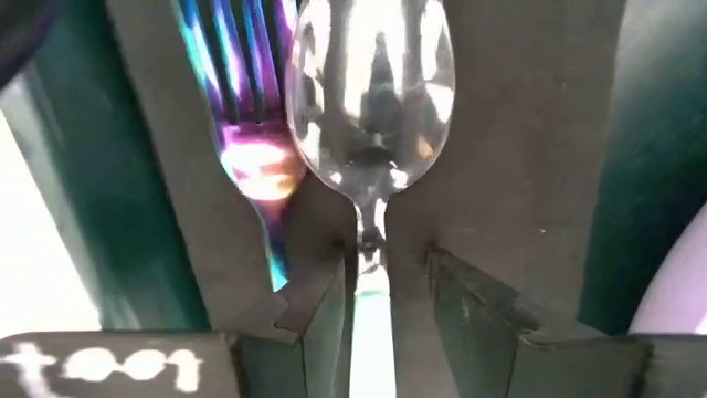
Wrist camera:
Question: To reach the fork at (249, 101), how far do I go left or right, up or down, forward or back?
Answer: Left 3.7cm / up 4.9cm / back 0.4cm

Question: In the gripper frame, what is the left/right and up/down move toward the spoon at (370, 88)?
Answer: Left 0.7cm / up 5.2cm

